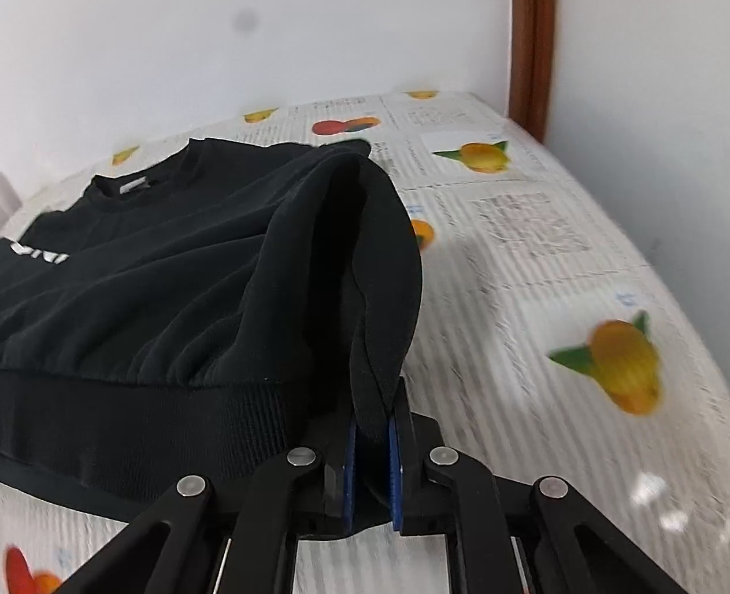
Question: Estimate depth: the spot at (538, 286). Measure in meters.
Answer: 0.205m from the camera.

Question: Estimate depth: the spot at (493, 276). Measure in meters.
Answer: 0.214m from the camera.

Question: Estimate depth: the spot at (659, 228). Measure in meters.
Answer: 0.295m from the camera.

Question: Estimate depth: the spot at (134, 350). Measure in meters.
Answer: 0.183m from the camera.

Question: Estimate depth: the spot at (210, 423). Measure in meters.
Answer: 0.138m from the camera.

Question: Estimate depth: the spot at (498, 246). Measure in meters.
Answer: 0.232m from the camera.

